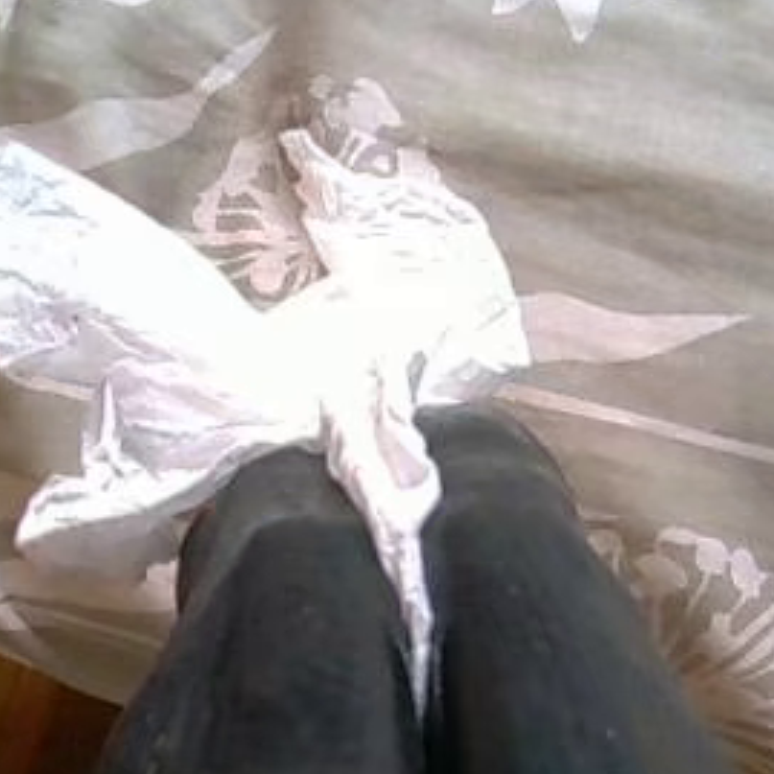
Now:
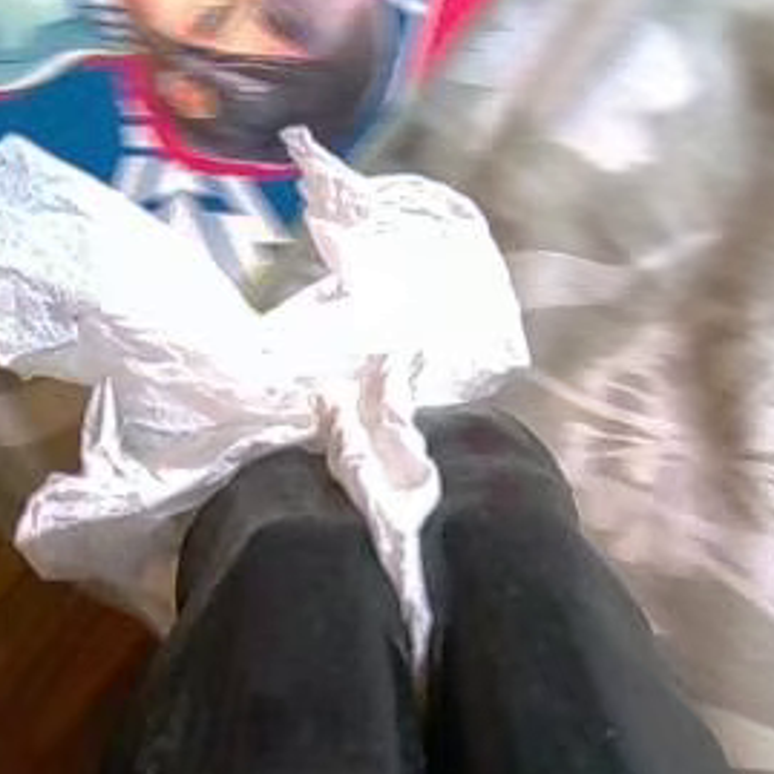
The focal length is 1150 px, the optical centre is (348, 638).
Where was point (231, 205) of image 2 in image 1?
out of view
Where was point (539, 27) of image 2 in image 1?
out of view
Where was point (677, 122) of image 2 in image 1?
out of view
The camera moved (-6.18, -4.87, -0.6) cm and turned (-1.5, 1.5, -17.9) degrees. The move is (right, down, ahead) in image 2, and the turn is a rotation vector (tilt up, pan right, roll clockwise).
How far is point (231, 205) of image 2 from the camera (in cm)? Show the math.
Match in image 1: out of view, so can't triangulate
Depth by eye ≈ 22.7 cm
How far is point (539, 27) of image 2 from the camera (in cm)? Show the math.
Match in image 1: out of view, so can't triangulate
Depth by eye ≈ 23.8 cm
